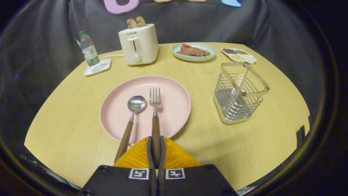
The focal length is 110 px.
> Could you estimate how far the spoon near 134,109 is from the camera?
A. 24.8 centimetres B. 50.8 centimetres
A
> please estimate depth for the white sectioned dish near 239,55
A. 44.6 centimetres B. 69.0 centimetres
A
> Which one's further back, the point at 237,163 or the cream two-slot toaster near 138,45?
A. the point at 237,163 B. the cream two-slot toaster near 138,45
B
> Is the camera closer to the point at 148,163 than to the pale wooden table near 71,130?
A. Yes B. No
A
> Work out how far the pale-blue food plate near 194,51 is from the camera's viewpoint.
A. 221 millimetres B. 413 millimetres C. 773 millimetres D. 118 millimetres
B
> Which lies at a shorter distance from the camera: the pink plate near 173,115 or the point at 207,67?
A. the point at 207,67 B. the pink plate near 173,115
B
